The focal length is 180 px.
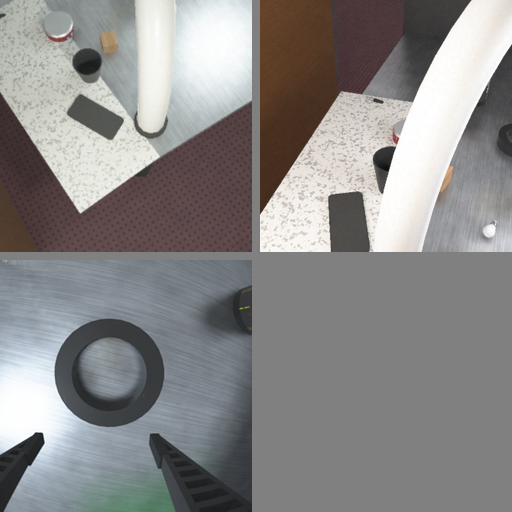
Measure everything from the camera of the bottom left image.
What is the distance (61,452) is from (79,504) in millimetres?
111

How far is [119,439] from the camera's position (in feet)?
0.740

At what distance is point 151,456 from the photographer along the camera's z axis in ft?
0.771

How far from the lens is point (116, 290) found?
0.184 metres

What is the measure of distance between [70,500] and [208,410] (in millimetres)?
251

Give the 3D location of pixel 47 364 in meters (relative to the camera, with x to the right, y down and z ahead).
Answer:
(-0.091, -0.025, 0.198)

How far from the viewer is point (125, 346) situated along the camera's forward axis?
0.200 metres

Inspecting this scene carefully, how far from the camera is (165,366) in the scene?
0.208 m

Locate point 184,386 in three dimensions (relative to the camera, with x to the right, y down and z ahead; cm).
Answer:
(7.1, 0.1, 21.5)

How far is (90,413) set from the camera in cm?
18.9

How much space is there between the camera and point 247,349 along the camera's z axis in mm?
210

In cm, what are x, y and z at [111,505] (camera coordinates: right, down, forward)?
(-2.0, 19.5, 25.5)

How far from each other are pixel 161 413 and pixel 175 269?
176mm

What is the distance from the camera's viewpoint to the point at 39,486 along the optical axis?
239 millimetres

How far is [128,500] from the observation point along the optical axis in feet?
0.832
